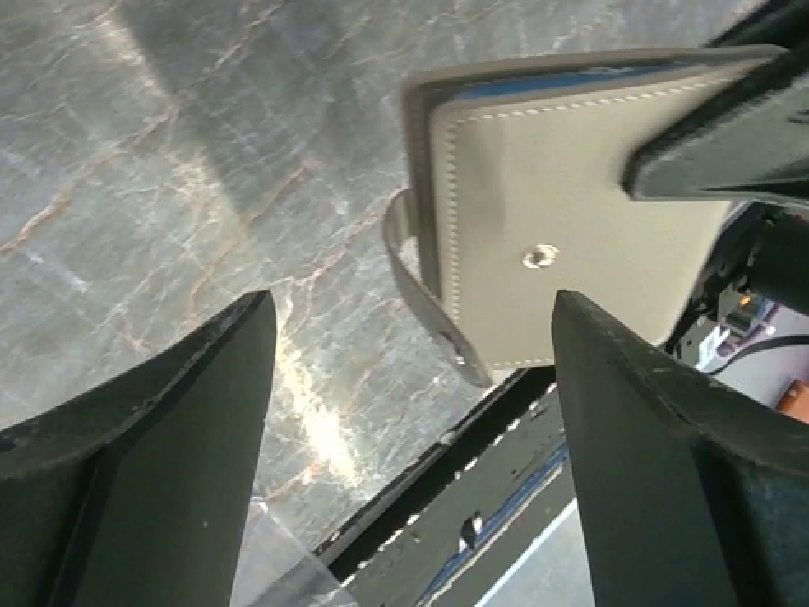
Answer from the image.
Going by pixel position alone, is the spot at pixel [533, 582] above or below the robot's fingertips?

below

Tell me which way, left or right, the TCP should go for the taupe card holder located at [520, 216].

right

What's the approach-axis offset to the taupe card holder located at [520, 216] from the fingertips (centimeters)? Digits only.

2.5

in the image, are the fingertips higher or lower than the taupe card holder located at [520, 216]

lower

